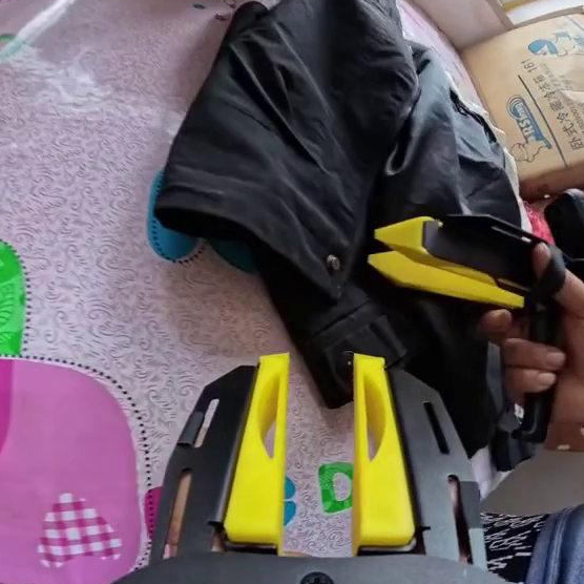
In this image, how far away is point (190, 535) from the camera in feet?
0.163

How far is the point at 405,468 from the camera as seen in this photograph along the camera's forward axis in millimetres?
66

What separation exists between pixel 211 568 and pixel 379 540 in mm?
38

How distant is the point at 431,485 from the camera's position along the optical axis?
0.194ft

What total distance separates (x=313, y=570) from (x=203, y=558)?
0.022 meters

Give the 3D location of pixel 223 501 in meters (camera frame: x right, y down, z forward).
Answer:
(-0.018, 0.049, 0.058)

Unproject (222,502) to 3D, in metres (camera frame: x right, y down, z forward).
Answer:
(-0.018, 0.050, 0.058)

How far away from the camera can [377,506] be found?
0.056m

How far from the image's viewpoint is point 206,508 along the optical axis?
2.22 inches

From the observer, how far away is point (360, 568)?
0.037 meters

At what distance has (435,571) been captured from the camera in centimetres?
3.4

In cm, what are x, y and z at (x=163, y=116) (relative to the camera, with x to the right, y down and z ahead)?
(-8.4, -12.1, 17.5)

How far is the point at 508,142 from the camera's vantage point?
1024 millimetres

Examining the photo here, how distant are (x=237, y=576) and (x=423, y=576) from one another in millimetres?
36

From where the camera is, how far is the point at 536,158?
3.027 feet
